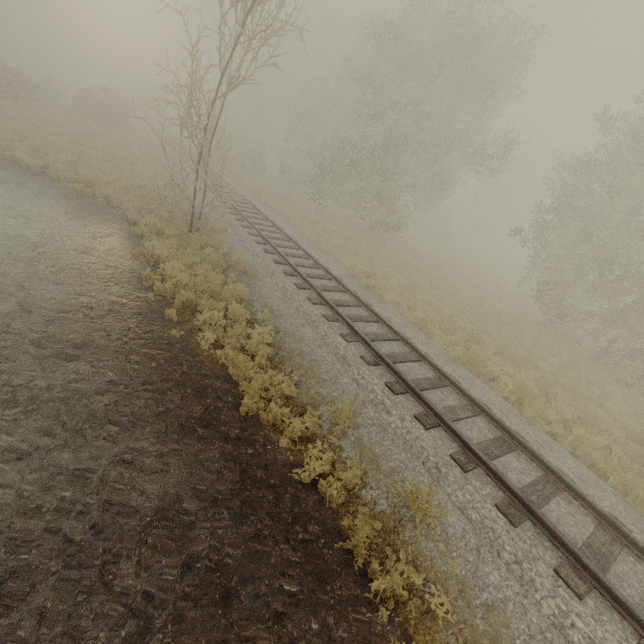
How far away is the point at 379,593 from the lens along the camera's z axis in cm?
413

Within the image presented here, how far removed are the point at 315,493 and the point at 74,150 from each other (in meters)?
21.9

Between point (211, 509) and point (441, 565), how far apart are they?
326 centimetres

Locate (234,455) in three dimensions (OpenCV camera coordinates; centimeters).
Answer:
(-146, 223, 539)

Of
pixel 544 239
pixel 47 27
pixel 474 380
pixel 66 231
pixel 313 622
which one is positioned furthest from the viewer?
pixel 47 27

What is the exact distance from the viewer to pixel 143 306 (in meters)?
8.19

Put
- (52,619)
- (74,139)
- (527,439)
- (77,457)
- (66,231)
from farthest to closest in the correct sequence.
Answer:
(74,139)
(66,231)
(527,439)
(77,457)
(52,619)

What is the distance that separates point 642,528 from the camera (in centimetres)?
621

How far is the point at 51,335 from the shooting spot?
252 inches

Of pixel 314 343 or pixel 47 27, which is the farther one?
pixel 47 27

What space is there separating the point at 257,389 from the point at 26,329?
4688 millimetres

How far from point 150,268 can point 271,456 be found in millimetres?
6694

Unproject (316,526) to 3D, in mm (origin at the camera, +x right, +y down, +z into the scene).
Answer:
(-83, 3058, 4809)

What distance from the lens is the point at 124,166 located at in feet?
59.8

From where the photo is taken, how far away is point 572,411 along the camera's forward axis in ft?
31.1

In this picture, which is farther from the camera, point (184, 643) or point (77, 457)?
point (77, 457)

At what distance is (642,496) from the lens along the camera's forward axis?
6.86 m

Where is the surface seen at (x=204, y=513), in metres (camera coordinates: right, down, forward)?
(-1.63, 2.67, 4.48)

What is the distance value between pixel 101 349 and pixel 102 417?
1.82m

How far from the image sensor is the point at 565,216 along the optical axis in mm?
17453
